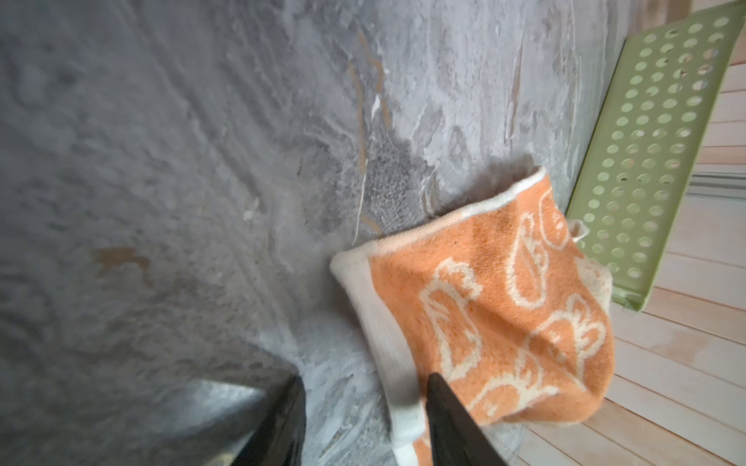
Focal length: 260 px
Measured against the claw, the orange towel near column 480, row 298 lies right.
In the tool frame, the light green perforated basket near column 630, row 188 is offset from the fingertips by 0.278 metres right, 0.011 metres up and 0.198 metres forward.
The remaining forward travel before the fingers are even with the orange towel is 0.049 metres.
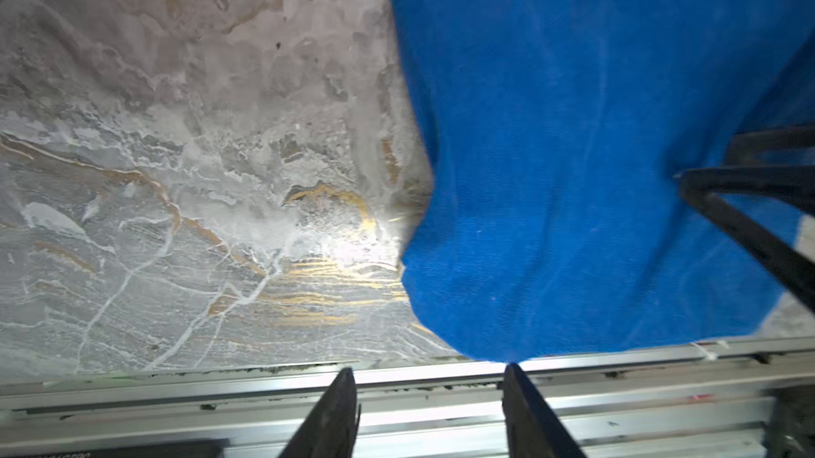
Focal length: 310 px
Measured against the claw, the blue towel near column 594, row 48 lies right.
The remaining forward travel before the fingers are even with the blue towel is 0.110 metres.
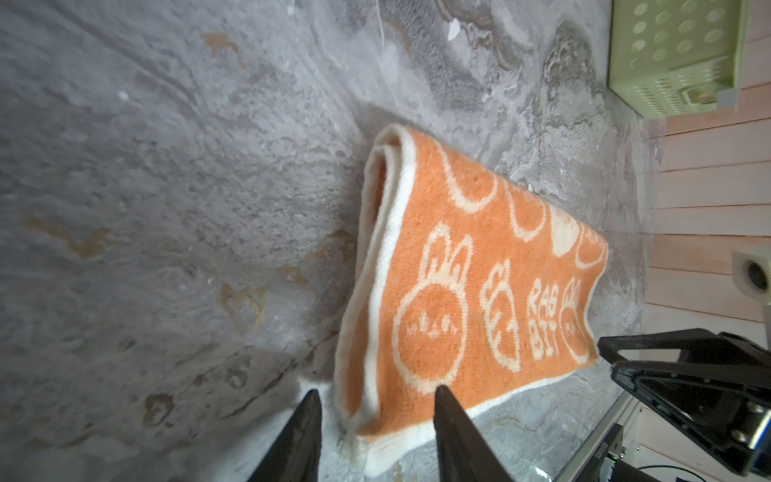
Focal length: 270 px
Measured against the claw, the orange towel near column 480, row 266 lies right.
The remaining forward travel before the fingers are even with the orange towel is 0.059 metres.
